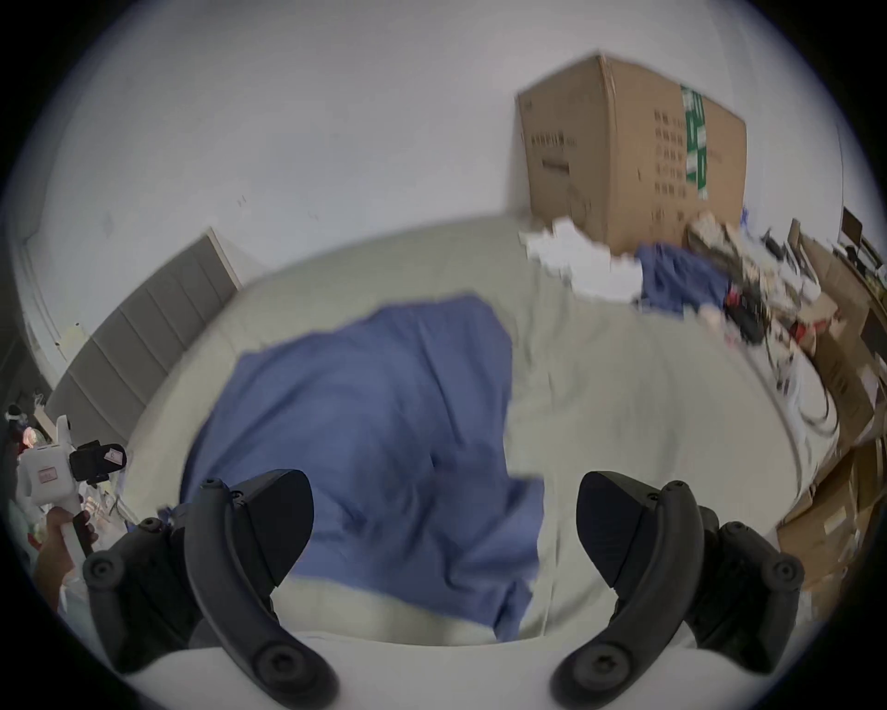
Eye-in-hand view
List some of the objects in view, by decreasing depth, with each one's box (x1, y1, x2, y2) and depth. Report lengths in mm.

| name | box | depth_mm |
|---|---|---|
| white cloth | [521, 217, 643, 303] | 469 |
| blue cloth | [181, 296, 543, 640] | 343 |

